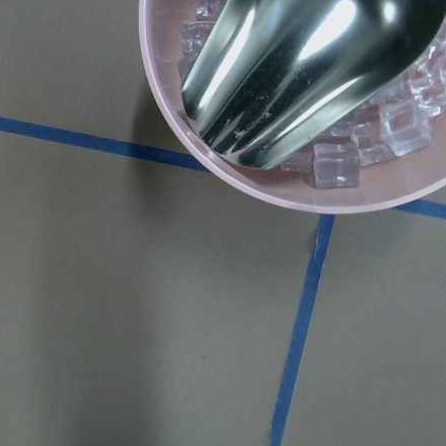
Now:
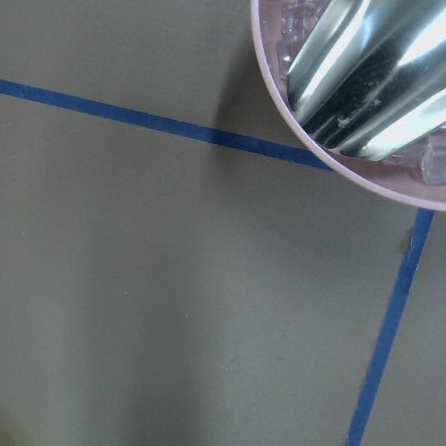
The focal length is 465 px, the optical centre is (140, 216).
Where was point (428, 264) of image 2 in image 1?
[333, 261]
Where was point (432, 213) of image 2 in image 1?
[333, 214]
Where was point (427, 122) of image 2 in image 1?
[310, 131]
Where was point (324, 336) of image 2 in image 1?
[244, 334]
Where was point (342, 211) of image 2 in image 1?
[253, 216]
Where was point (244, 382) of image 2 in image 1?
[172, 383]
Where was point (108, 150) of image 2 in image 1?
[31, 167]
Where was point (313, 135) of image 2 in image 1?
[213, 147]
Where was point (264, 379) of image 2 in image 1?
[190, 378]
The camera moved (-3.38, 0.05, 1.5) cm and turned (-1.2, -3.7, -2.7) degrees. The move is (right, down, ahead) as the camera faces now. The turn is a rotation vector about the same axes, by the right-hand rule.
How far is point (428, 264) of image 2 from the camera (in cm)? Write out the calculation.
In image 1: (333, 261)
Lens distortion: small
Corrected for the turn = (333, 261) rotated by (1.2, 3.7, 2.7) degrees = (367, 262)
Parallax in x = 367 − 428 = -61 px
Pixels from centre = 367 − 140 = 227 px
Depth = (focal length × move right − pixels from centre × move ahead) / parallax = (465 × (-3.38) − 227 × 1.5) / (-61) = (-1571.7 − 340.5) / (-61) = -1912.2 / (-61) = 31.3 cm
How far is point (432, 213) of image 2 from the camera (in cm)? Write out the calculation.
In image 1: (333, 214)
Lens distortion: small
Corrected for the turn = (333, 214) rotated by (1.2, 3.7, 2.7) degrees = (369, 214)
Parallax in x = 369 − 432 = -63 px
Pixels from centre = 369 − 140 = 229 px
Depth = (focal length × move right − pixels from centre × move ahead) / parallax = (465 × (-3.38) − 229 × 1.5) / (-63) = (-1571.7 − 343.5) / (-63) = -1915.2 / (-63) = 30.4 cm
